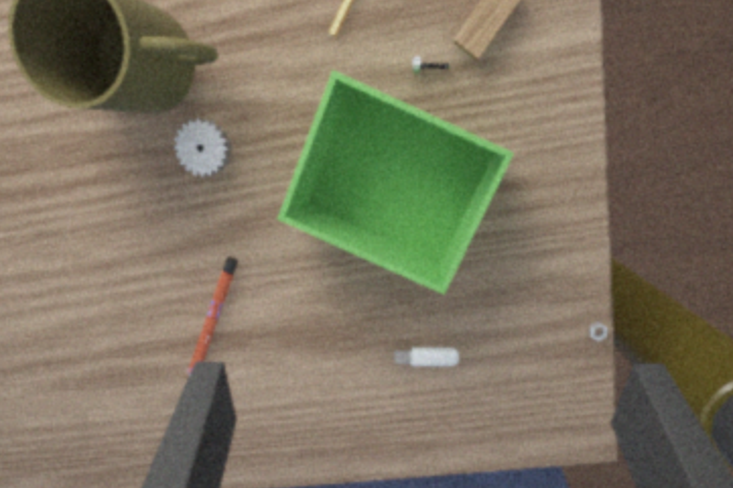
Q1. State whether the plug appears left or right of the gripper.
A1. right

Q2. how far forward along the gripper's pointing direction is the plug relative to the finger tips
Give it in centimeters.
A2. 28.9 cm

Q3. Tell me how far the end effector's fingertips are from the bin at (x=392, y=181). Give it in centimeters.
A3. 37.6 cm

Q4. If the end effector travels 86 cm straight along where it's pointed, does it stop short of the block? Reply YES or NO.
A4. NO

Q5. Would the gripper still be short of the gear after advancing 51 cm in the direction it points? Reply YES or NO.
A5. NO

